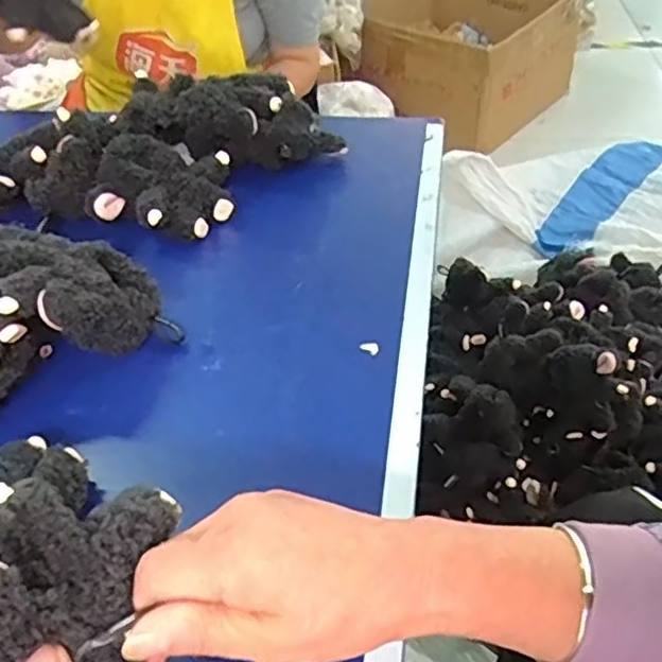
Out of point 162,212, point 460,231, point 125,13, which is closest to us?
point 162,212

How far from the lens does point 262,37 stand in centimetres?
103.9

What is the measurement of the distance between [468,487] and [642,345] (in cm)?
36.4

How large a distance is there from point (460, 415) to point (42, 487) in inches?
27.73

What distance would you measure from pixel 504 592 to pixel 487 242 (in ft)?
3.937

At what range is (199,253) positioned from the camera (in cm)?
60.7

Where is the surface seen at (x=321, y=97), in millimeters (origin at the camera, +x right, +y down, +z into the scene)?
(-19, -500, 1442)

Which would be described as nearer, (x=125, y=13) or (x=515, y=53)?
(x=125, y=13)

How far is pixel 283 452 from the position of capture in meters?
0.440

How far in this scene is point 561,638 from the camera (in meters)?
0.303

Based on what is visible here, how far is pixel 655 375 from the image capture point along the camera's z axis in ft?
3.264

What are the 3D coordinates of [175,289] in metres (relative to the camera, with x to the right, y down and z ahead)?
(-0.129, -0.035, 0.561)

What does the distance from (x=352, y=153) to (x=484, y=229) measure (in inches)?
30.77

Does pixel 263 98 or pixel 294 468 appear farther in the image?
pixel 263 98

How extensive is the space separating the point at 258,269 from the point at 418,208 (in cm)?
16.6

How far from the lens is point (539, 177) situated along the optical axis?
145.3 cm

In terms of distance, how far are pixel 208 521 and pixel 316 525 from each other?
0.155 feet

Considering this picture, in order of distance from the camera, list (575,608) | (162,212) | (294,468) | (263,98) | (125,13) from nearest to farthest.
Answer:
(575,608) < (294,468) < (162,212) < (263,98) < (125,13)

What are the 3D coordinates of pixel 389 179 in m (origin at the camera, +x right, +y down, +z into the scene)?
(0.059, -0.152, 0.676)

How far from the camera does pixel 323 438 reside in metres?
0.445

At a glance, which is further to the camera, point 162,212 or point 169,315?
point 162,212

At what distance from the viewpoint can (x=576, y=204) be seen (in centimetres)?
145.0

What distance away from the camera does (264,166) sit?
0.677m
